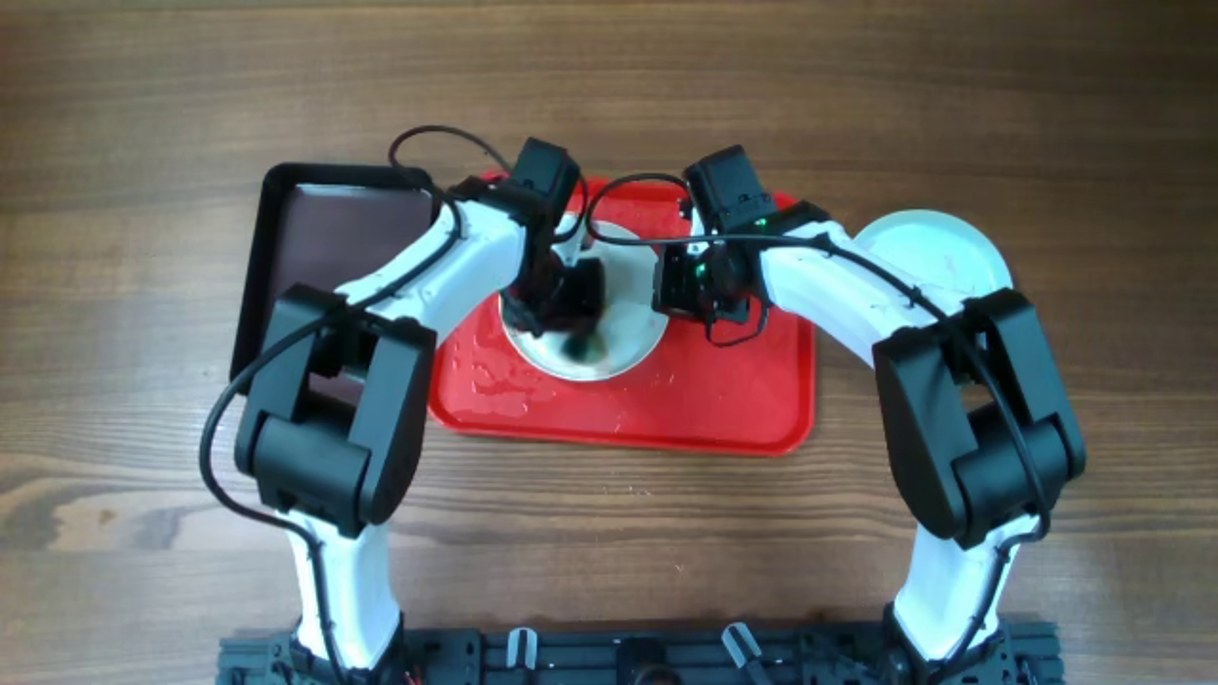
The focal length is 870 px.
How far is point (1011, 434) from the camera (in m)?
0.497
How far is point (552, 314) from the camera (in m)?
0.826
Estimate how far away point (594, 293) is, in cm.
82.6
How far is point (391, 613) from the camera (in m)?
0.676
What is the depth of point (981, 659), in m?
0.687
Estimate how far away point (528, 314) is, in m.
0.844
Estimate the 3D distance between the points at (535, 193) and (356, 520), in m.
0.340
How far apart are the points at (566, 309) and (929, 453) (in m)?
0.419
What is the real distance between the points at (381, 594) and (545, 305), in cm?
29.5
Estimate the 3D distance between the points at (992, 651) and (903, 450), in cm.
27.9
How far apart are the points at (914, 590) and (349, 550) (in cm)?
40.9
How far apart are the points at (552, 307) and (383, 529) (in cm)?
28.7
